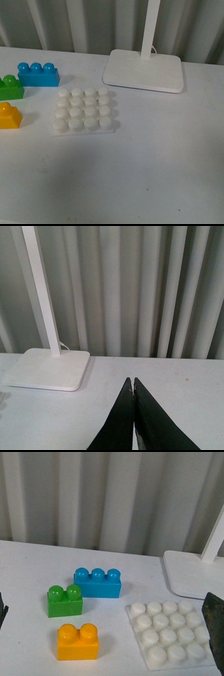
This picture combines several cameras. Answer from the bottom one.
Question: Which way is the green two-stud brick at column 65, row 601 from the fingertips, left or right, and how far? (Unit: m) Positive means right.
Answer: -0.032

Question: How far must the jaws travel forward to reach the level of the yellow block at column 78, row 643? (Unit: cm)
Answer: 17.2

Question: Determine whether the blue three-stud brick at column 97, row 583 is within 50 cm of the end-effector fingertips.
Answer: yep

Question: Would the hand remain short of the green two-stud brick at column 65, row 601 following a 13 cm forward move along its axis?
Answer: yep

